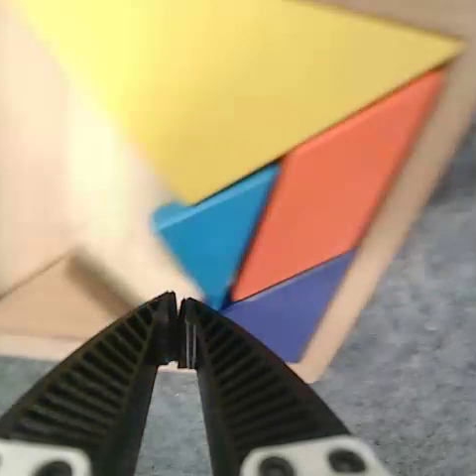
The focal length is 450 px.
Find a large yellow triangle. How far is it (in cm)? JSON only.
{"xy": [212, 89], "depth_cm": 9.4}
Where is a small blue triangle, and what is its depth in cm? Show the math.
Position in the image: (212, 233)
Edges: (170, 204), (250, 238)
Size in the image = sqrt((250 - 170)^2 + (238 - 204)^2) = 87 px
Real size ≈ 2.3 cm
Depth = focal length * real size / size in the image = 450 * 2.3 / 87 = 11.9 cm
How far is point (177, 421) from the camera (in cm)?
17.6
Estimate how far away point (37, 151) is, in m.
0.106
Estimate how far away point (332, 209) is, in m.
0.113
